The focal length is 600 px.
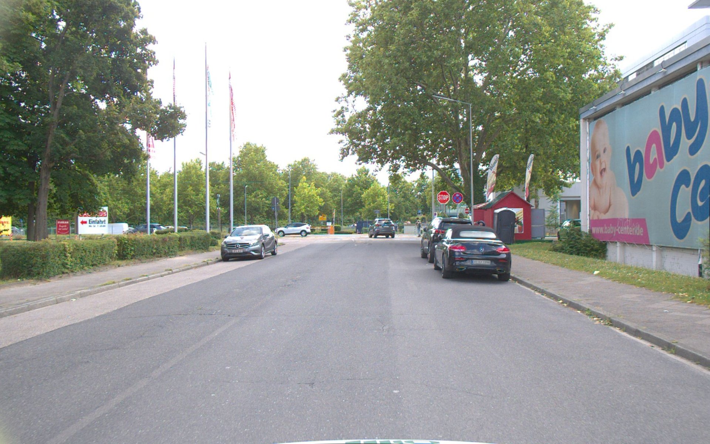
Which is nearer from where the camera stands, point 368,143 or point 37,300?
point 37,300

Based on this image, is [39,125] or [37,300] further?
[39,125]

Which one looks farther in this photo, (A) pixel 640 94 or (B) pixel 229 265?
(A) pixel 640 94

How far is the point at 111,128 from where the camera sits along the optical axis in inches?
1123

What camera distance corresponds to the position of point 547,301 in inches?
471

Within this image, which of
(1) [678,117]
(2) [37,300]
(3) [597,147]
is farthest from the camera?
(3) [597,147]

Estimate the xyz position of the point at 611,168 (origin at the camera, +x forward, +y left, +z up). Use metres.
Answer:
(29.00, -12.17, 2.32)

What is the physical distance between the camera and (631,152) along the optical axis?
1047 inches

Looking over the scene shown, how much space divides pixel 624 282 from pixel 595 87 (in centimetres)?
2984

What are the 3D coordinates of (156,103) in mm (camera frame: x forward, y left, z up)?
(31662, 10824, 5782)

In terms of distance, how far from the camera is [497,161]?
43486mm

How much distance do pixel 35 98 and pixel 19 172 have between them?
446 cm

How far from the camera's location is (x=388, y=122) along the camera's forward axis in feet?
133

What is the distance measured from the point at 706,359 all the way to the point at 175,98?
3827 centimetres

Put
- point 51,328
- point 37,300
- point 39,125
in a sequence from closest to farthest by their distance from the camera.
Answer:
point 51,328 < point 37,300 < point 39,125

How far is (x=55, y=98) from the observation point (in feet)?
116

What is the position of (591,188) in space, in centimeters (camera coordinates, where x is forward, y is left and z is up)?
(3157, -1218, 152)

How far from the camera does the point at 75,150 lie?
3164cm

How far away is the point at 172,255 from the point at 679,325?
2170 centimetres

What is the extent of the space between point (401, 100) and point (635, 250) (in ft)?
58.0

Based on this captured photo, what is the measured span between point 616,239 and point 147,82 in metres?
27.0

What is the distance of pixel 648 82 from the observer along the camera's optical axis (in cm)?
2429

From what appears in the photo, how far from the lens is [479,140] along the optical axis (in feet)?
151
